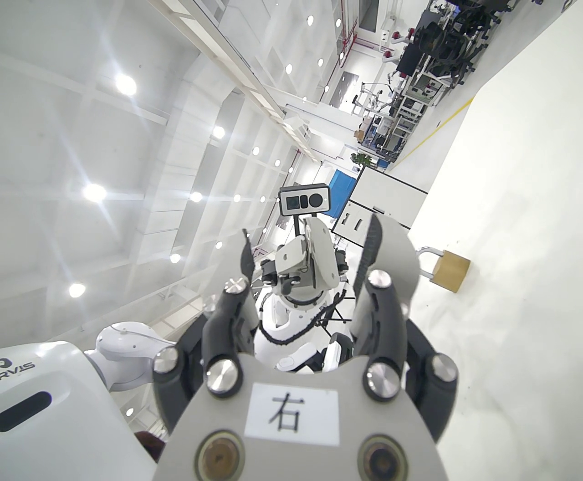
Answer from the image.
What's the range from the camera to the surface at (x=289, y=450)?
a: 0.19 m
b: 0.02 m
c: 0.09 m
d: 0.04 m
d
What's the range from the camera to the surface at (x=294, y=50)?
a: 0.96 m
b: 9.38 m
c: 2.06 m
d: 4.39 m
d
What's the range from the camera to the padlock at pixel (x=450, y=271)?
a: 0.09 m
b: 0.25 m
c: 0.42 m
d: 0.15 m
b
